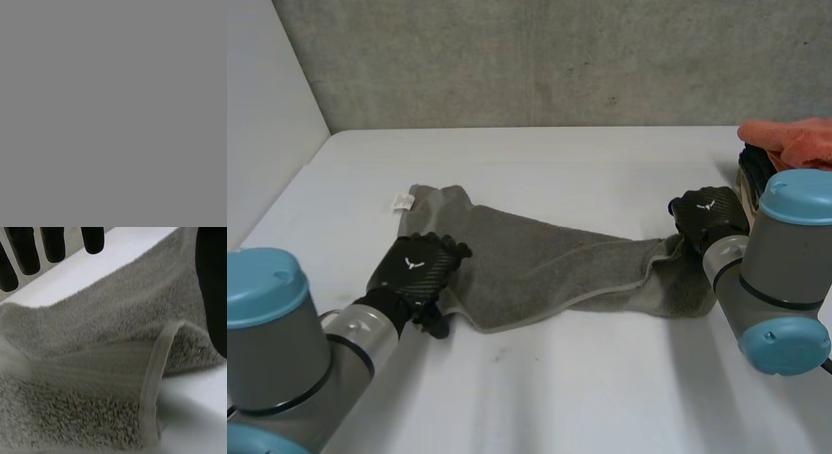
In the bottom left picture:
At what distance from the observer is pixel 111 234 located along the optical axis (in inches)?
28.08

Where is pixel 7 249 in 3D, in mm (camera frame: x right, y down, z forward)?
(-288, -246, 632)

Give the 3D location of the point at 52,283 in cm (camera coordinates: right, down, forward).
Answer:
(-14.1, -13.2, 55.5)

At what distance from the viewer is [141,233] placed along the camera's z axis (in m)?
0.562

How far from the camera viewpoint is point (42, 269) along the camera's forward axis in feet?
2.308

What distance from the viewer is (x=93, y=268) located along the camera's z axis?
50.3cm

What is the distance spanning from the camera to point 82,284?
1.470 ft

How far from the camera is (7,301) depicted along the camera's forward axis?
63.5cm

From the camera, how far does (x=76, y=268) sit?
0.566 metres

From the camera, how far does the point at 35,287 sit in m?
0.605

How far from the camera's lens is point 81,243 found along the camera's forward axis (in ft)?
2.474
